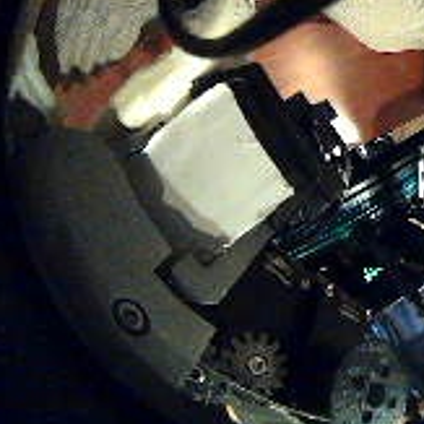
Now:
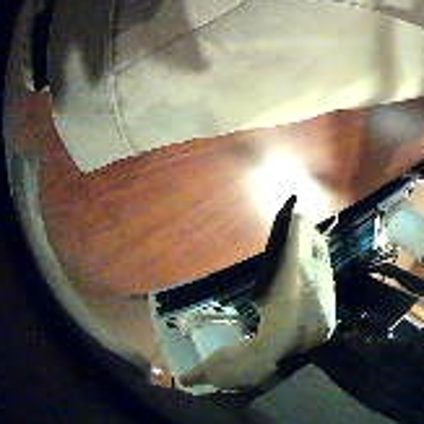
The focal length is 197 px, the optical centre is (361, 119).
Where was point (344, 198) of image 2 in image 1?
[370, 127]
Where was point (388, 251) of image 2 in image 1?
out of view
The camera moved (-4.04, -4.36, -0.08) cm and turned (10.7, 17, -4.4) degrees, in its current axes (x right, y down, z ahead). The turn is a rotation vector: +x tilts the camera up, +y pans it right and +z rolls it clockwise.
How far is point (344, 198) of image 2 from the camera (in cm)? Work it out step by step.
Match in image 1: (370, 127)
Lens distortion: small
With the camera's turn undone = (370, 127) rotated by (-10.7, -17, 4.4) degrees = (308, 164)
Shift in x = 308 - 344 = -36 px
Pixels from centre = 308 - 361 = -53 px
Depth = (focal length * move right - pixels from centre * move ahead) / shift = (197 * (-4.04) - (-53) * (-0.08)) / (-36) = (-795.88 - 4.24) / (-36) = -800.12 / (-36) = 22.2 cm
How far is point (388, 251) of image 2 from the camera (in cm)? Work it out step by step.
Match in image 1: out of view, so can't triangulate
Depth by eye: about 47.2 cm
